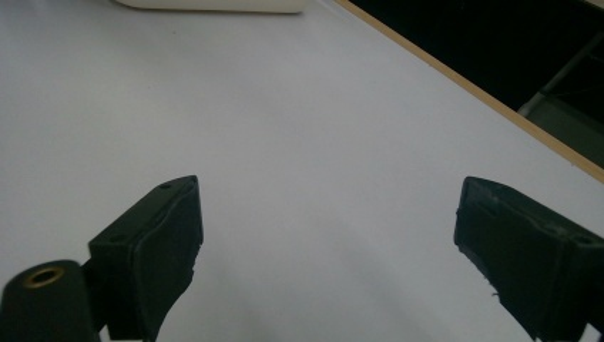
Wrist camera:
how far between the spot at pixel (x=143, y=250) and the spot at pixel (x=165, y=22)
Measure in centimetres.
approximately 30.4 centimetres

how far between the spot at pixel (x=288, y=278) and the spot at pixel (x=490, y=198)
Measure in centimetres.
approximately 10.7 centimetres

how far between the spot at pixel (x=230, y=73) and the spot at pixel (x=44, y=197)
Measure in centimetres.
approximately 16.7 centimetres

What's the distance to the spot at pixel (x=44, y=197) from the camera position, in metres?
approximately 0.151 metres

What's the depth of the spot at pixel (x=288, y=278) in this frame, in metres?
approximately 0.158 metres

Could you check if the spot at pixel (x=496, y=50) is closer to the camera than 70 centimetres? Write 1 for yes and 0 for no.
0

